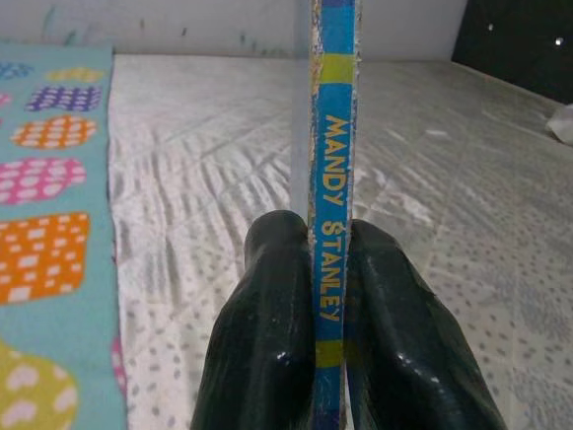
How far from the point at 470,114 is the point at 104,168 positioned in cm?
87.7

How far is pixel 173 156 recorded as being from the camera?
65.6cm

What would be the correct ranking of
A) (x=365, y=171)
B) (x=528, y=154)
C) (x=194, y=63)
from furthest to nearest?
1. (x=194, y=63)
2. (x=528, y=154)
3. (x=365, y=171)

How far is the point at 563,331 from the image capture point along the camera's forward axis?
1.314 feet

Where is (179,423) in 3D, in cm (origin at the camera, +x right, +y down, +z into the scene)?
(-7.8, 15.2, 29.7)

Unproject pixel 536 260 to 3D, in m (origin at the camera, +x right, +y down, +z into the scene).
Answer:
(0.315, 0.058, 0.499)

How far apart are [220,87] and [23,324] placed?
0.752 m

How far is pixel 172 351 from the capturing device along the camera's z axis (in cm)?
34.8

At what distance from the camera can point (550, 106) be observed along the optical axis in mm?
1173

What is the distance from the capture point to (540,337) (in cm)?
39.2

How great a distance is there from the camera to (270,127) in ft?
2.615

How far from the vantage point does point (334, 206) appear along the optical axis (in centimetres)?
7.3

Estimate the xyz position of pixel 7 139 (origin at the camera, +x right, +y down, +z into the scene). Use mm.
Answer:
(-441, -120, 642)

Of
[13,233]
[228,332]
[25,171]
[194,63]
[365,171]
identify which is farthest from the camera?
[194,63]

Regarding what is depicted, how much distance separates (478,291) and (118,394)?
0.369 metres

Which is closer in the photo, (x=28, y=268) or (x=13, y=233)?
(x=28, y=268)

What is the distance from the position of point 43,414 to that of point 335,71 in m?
0.331

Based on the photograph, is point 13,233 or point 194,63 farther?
point 194,63

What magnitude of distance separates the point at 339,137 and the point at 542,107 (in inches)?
52.94

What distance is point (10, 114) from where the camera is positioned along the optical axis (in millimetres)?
720

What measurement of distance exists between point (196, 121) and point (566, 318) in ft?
2.181

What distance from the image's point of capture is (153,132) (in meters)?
0.727

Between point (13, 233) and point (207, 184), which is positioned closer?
point (13, 233)
